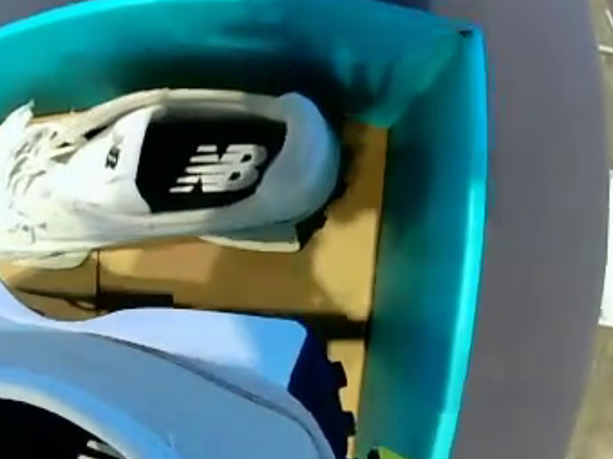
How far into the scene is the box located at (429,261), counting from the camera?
~0.173 m.
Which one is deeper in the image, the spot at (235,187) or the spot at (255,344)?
The spot at (235,187).
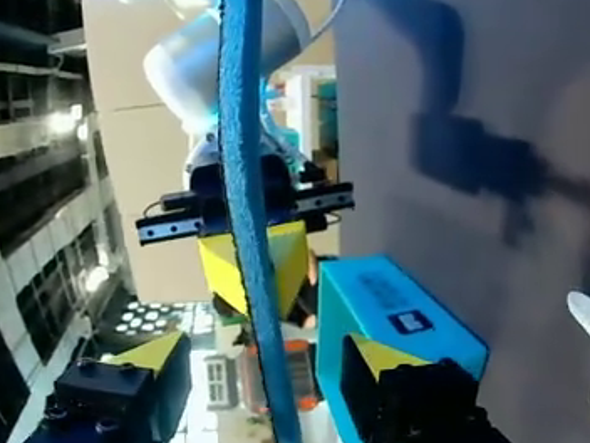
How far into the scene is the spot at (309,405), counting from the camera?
~3.343 m.
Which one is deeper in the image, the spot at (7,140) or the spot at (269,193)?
The spot at (7,140).
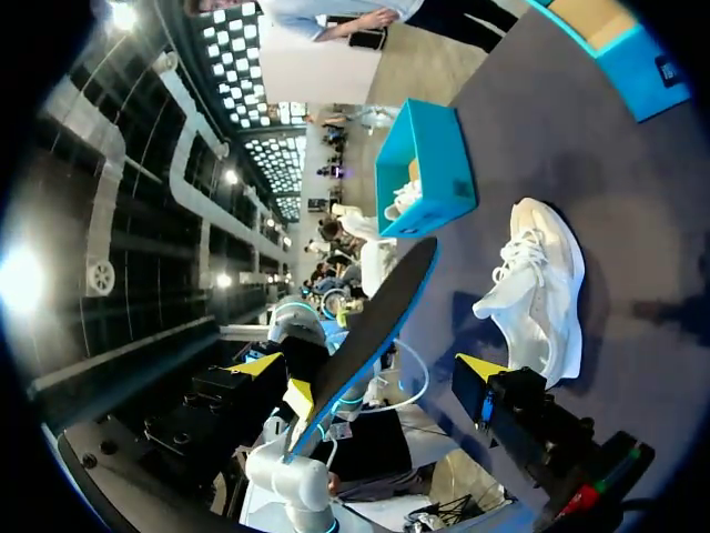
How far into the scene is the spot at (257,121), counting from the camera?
~5.463 m.
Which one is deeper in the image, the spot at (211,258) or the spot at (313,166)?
The spot at (313,166).
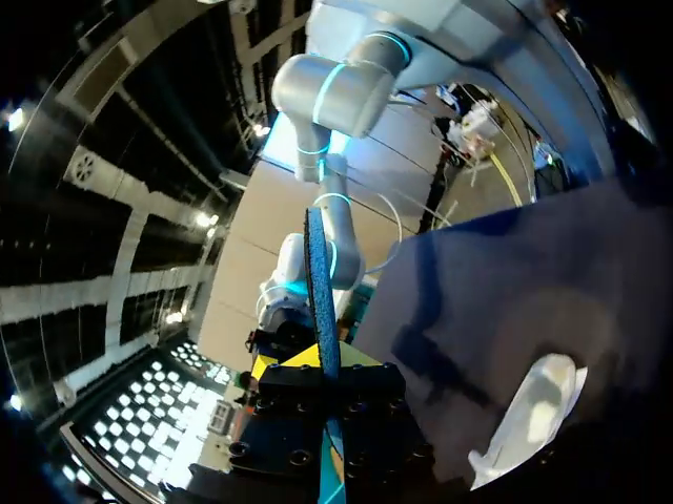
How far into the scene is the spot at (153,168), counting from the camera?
~3.358 m.
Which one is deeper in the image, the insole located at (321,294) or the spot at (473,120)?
The spot at (473,120).
